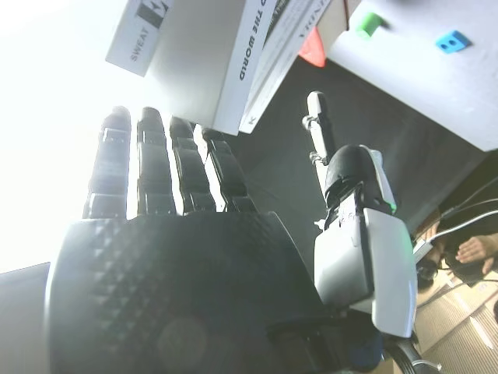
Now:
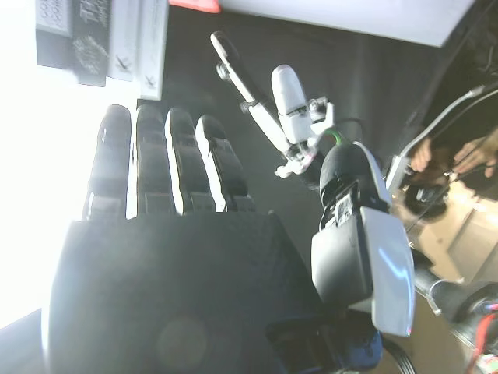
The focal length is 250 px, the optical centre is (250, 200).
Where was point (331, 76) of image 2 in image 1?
[373, 136]
